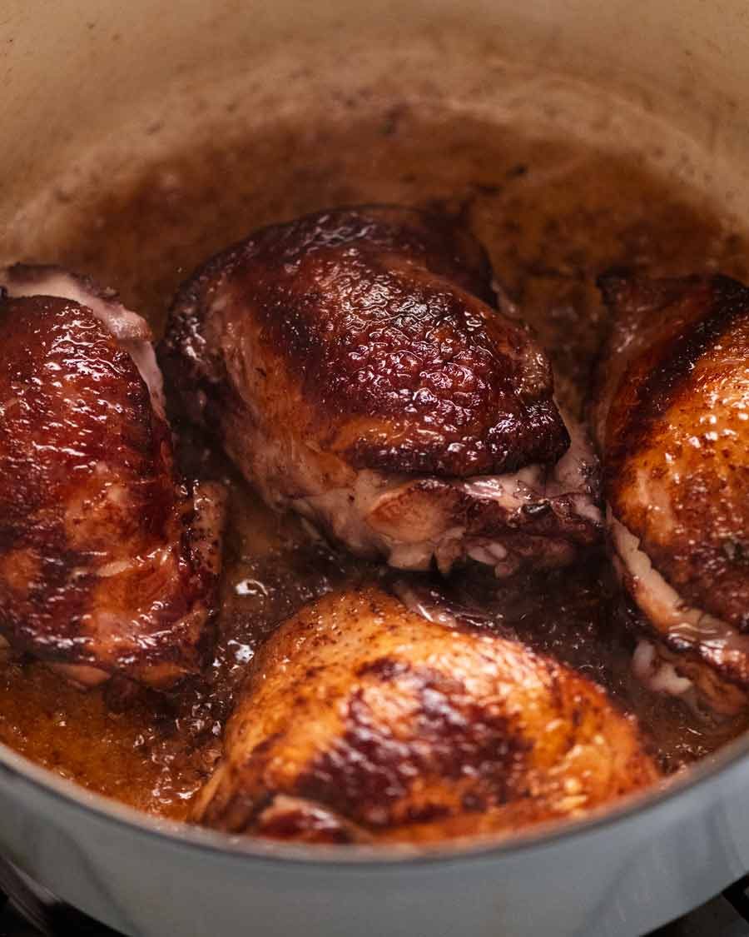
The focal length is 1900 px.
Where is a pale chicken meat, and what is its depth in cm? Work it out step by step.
Location: (414, 731)
Opposite edges: (226, 731), (638, 735)
Apparent size = √((638 − 226)² + (735 − 731)²) = 412 px
Real size ≈ 11.0 cm
Depth = focal length × real size ÷ apparent size = 1900 × 11.0 ÷ 412 = 50.7 cm
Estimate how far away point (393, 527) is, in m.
0.574
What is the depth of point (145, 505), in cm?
57.2
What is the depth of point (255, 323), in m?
0.605
